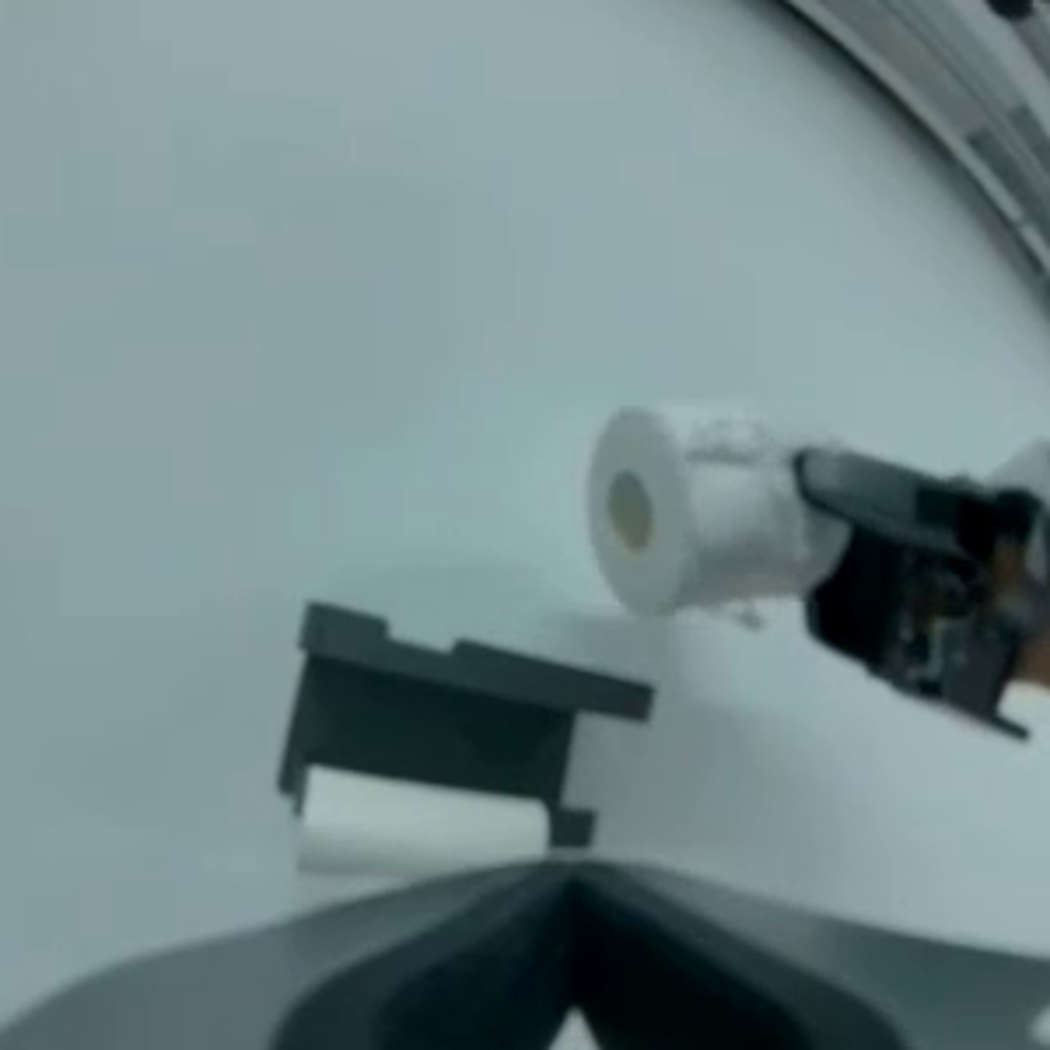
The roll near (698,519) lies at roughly 218 mm from the camera.
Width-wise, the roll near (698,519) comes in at 112 mm.
